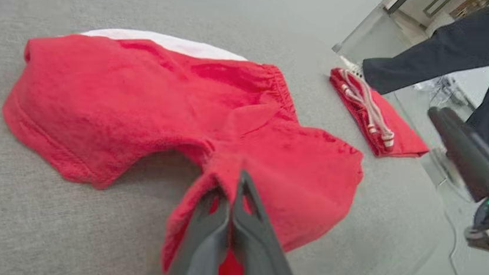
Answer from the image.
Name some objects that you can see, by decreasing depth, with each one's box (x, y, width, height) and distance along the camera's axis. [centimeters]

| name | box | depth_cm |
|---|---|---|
| folded red shorts | [330, 68, 98, 89] | 43.7 |
| white cloth | [81, 28, 166, 33] | 30.4 |

